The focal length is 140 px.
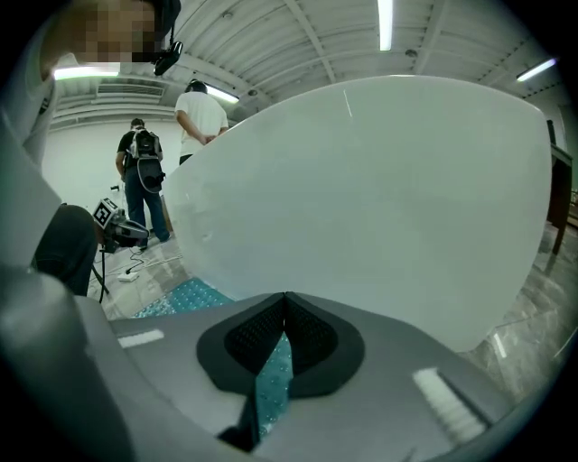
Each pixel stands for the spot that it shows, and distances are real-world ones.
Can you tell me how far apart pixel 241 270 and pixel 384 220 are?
1.400 feet

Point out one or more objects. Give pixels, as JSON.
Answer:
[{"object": "mat", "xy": [271, 374]}]

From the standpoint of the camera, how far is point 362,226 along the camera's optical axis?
22.7 centimetres

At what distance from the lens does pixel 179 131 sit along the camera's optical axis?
278.5 cm

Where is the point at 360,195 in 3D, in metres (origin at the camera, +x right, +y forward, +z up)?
(0.125, 0.214, 0.058)

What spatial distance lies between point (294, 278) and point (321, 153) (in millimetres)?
288

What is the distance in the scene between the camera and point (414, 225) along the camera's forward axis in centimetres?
18.2

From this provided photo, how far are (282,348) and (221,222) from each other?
0.44 metres

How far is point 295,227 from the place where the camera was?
29.4 centimetres

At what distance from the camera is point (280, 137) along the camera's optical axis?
249mm

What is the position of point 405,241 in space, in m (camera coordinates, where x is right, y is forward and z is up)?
(0.206, 0.196, -0.021)

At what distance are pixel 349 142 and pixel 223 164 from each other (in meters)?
0.33

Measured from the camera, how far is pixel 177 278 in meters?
0.75

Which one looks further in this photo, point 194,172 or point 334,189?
point 194,172

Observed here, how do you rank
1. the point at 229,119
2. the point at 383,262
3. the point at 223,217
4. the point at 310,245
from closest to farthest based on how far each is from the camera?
1. the point at 383,262
2. the point at 310,245
3. the point at 223,217
4. the point at 229,119

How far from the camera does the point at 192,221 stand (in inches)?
21.21

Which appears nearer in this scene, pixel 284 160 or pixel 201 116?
pixel 284 160

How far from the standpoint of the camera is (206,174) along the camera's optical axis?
39.8 cm
